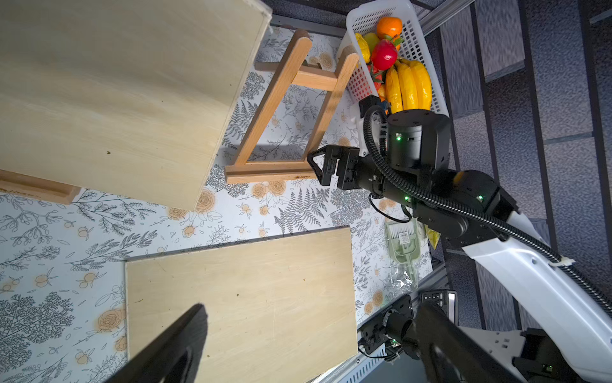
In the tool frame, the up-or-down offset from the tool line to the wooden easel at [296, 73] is 8.8 cm up.
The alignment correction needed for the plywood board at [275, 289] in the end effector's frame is 7.0 cm left and 28.4 cm down.
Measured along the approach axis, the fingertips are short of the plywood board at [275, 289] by 24.8 cm.
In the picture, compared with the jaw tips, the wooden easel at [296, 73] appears higher.
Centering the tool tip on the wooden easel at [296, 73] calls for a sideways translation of 1.5 cm left.
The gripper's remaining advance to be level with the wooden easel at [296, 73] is 23.2 cm.
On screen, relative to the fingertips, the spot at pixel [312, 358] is lower.
